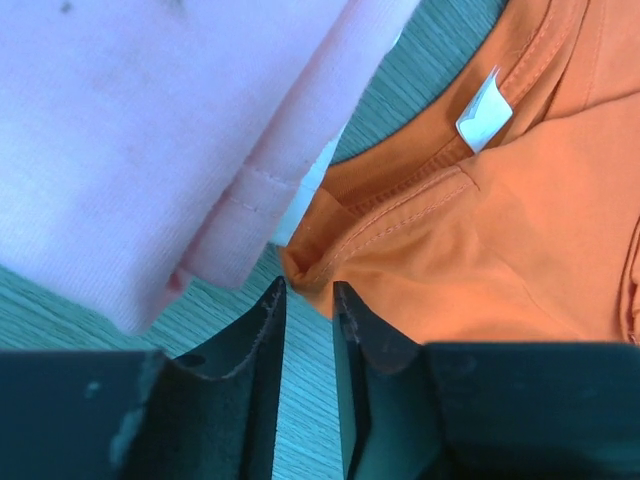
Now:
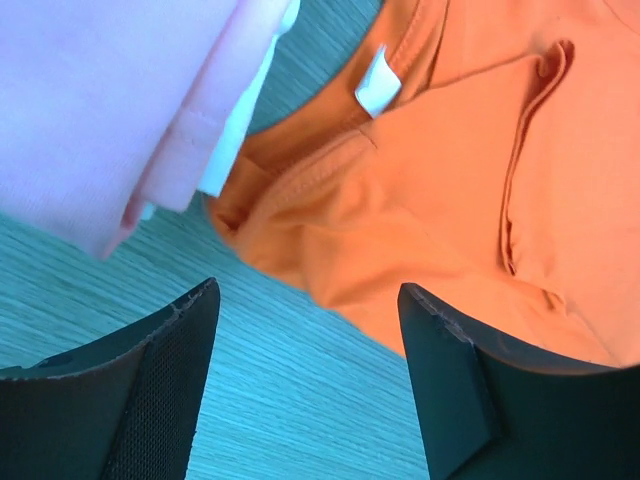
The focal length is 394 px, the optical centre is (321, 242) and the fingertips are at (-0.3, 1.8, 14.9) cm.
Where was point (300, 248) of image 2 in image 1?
[376, 298]
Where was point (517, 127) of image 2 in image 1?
out of view
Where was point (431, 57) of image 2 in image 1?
[555, 82]
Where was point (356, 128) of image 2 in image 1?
[455, 165]
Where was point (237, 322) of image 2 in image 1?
[296, 369]
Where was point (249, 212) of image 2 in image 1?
[323, 253]
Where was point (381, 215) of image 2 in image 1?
[475, 268]
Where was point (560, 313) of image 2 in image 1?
out of view
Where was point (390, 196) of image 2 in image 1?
[488, 246]
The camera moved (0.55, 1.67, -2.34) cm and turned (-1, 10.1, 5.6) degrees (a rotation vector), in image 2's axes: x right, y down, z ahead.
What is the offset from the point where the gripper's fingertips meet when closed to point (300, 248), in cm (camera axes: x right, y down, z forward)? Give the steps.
Same point in image 1: (376, 298)
Lens distortion: small
With the camera's turn undone = (376, 298) rotated by (1, -10.1, -5.6) degrees = (311, 288)
Parallax in y = 288 - 248 = 40 px
Pixels from centre = 288 - 242 = 46 px
Depth = (focal length * move down - pixels from centre * move ahead) / parallax = (394 * 1.67 - 46 * (-2.34)) / 40 = (657.98 - (-107.64)) / 40 = 765.62 / 40 = 19.1 cm
Right of the camera = (x - centre x) * depth / focal length = (300 - 321) * 19.1 / 394 = -1.0 cm
Down from the camera = (y - centre y) * depth / focal length = (248 - 242) * 19.1 / 394 = 0.3 cm
Offset = (right, down, depth) - fingertips = (-1.0, 0.3, 19.1) - (-0.3, 1.8, 14.9) = (-0.7, -1.5, 4.2) cm
Between the fingers? no
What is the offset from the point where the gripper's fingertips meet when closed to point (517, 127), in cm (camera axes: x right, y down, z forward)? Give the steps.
Same point in image 1: out of view, so can't triangulate
Estimated depth: about 25.4 cm
Right of the camera: about 12.8 cm
Down from the camera: about -7.5 cm
Offset = (right, down, depth) - fingertips = (12.8, -7.5, 25.4) - (-0.3, 1.8, 14.9) = (13.1, -9.3, 10.5) cm
Between the fingers? no
